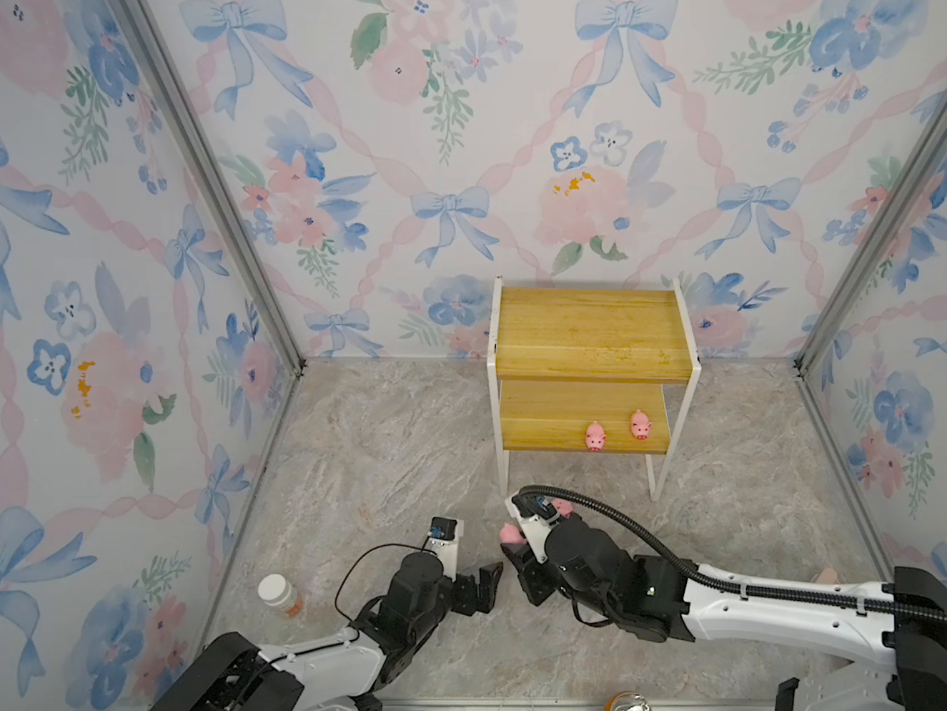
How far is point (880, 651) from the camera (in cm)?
43.7
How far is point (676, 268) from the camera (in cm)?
107.3
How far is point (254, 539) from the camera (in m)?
0.956
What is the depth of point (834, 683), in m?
0.586
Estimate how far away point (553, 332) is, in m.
0.806
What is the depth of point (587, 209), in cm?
97.9
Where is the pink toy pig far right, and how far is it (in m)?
(641, 423), 0.884 m
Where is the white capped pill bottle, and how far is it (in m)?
(276, 589), 0.819 m
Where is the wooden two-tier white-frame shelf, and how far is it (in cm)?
(577, 370), 75.9 cm
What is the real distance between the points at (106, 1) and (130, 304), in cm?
39.3
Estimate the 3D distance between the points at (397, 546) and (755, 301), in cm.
88.7
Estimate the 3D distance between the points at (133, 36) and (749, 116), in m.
0.908
